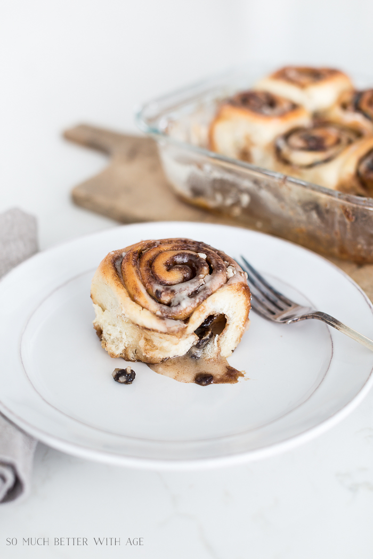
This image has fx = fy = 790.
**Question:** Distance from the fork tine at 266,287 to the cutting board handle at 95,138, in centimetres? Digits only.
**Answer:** 30.1

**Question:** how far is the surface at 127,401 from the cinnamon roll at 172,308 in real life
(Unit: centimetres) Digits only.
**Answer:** 5.2

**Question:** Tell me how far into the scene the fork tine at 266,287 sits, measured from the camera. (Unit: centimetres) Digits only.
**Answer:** 45.7

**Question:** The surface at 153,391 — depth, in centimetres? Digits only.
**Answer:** 39.8

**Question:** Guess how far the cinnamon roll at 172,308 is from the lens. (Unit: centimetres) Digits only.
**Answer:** 40.2

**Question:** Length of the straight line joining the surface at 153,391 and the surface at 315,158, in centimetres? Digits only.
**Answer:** 23.6

